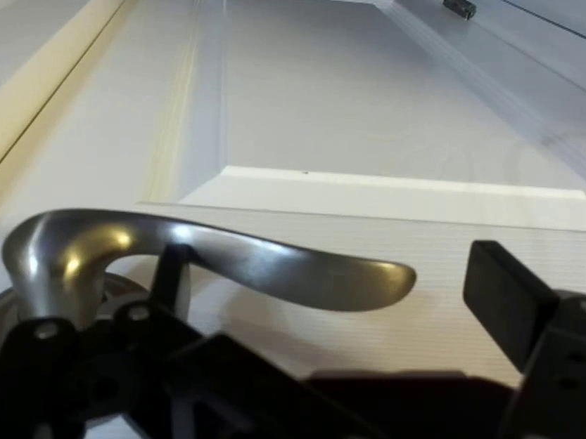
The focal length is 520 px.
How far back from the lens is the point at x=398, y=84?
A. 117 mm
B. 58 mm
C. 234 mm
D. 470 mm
D. 470 mm
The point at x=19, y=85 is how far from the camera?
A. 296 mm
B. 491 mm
A. 296 mm
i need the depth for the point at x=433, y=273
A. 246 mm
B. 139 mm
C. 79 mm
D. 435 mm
A. 246 mm
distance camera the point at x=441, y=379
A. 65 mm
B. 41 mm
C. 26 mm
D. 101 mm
D. 101 mm
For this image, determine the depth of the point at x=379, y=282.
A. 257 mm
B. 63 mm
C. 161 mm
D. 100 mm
C. 161 mm
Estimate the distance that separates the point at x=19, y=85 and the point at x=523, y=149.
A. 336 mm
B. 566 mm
A. 336 mm
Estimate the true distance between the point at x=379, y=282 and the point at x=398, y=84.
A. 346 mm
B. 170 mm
A. 346 mm
